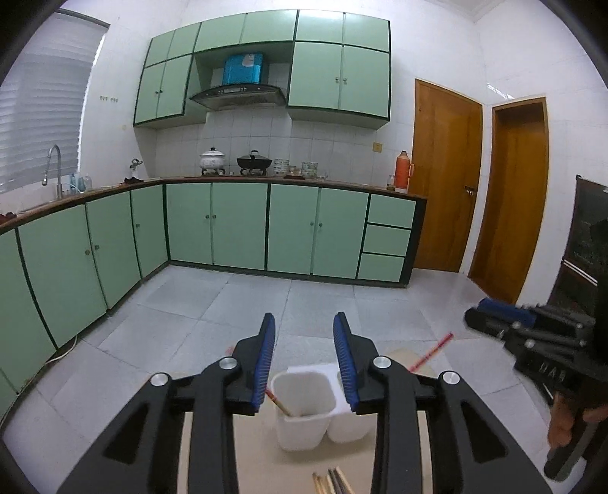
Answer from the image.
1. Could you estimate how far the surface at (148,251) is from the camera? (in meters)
That's 1.555 m.
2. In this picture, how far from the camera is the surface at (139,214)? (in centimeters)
Close to 139.5 cm.
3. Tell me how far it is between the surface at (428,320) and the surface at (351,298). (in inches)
Straight line: 23.7 in.
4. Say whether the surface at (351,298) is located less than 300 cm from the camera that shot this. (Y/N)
Y
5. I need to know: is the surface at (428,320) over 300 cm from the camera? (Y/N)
N
